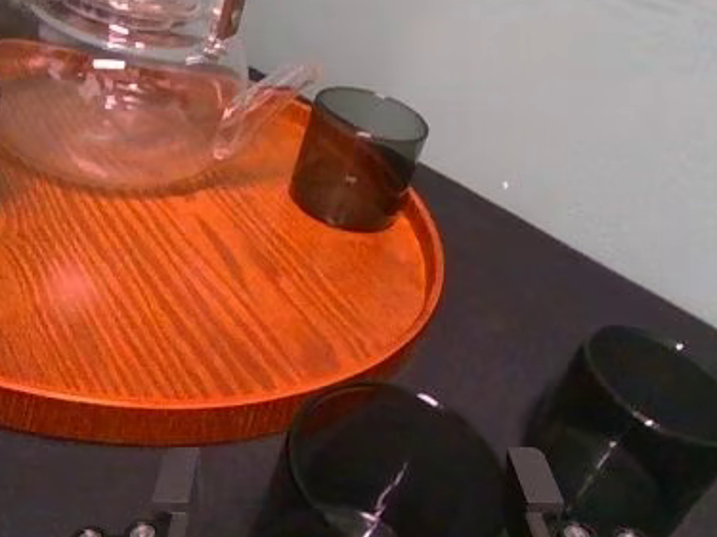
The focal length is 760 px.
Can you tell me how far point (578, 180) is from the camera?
496mm

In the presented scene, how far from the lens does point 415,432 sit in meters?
0.24

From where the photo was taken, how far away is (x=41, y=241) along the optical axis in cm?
32.4

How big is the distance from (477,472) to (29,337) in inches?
6.66

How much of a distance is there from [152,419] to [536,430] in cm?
15.7

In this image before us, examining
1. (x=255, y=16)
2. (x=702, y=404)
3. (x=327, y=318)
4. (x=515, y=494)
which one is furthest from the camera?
(x=255, y=16)

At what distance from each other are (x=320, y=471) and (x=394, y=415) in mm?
31

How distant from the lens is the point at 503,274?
1.441 ft

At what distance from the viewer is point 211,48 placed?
0.35m

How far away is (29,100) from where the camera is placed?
32.1 centimetres

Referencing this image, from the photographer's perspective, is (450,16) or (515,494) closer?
(515,494)

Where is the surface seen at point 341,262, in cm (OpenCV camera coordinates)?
(-0.9, -0.3, 38.7)

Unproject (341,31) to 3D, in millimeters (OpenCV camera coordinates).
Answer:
(-13, -179, 562)

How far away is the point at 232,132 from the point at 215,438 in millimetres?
162

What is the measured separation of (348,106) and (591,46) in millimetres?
165

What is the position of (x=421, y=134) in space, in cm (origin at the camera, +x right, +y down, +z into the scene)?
(3.4, -7.4, 41.6)

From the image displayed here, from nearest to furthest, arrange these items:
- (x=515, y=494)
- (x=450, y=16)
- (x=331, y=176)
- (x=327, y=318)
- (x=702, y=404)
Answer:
(x=515, y=494) < (x=702, y=404) < (x=327, y=318) < (x=331, y=176) < (x=450, y=16)

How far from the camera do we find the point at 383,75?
0.55 m

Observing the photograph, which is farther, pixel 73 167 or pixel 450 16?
pixel 450 16

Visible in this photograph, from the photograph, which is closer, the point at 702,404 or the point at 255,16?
the point at 702,404

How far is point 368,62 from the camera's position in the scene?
0.56m

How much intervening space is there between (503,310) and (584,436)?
0.13 meters

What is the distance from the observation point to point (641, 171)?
0.47 metres
